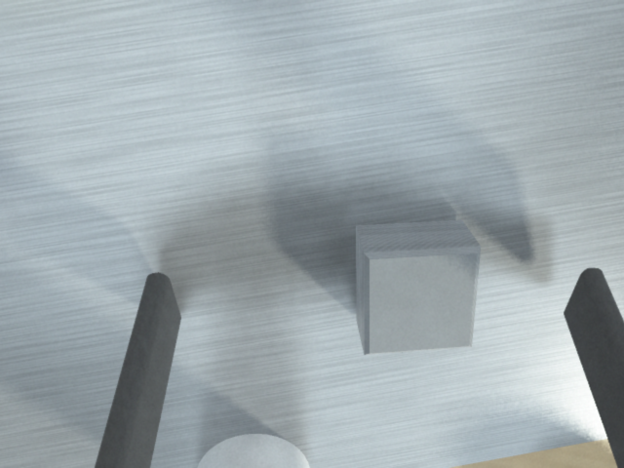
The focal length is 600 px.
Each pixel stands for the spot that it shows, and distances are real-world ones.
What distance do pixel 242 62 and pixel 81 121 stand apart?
33 millimetres

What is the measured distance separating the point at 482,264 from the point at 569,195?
2.5 centimetres

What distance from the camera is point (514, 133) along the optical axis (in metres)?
0.124

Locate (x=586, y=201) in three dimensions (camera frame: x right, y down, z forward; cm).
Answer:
(6.2, -0.7, 13.2)

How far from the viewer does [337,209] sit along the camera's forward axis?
0.425 ft

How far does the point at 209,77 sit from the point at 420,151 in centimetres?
4.5

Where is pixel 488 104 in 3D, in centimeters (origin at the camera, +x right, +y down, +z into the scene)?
(3.7, -2.7, 12.2)

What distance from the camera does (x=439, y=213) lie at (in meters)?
0.131

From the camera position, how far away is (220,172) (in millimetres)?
125

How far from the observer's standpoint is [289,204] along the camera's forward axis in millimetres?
129

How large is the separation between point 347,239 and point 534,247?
4.4cm

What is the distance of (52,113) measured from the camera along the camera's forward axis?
118mm

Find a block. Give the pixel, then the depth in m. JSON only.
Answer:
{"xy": [415, 286], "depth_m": 0.120}

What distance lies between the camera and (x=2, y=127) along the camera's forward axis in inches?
4.68

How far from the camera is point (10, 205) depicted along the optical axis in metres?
0.126
